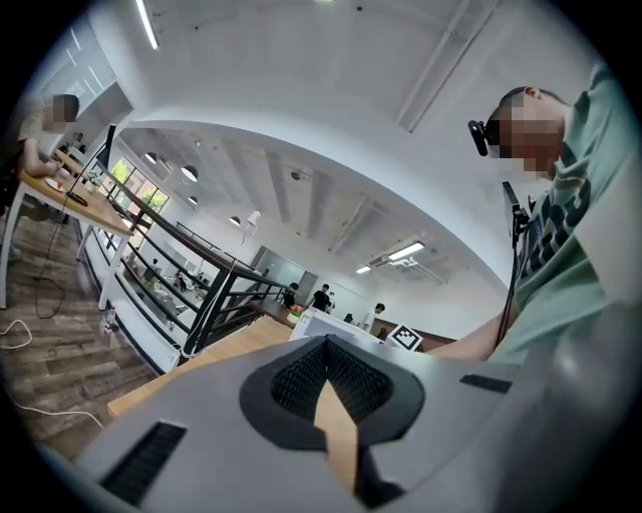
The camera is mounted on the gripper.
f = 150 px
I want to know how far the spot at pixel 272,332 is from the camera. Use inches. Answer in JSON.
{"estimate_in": 34.7}
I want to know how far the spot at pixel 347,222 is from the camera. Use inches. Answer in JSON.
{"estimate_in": 171.2}
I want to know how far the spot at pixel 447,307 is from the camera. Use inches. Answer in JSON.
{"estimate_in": 112.6}
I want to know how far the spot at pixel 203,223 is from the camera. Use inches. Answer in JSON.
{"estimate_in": 217.2}
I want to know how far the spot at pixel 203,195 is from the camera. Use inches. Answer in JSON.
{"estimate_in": 208.1}
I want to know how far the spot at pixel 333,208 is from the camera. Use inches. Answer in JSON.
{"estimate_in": 167.5}
